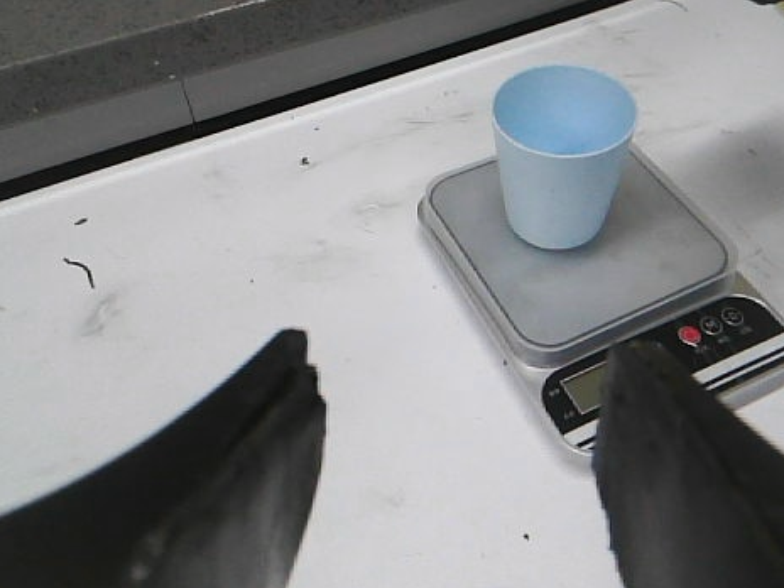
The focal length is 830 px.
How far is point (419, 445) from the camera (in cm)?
42.0
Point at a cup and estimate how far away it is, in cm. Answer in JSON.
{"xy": [561, 119], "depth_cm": 46.1}
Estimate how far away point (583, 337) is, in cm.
42.4
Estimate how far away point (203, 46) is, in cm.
54.7
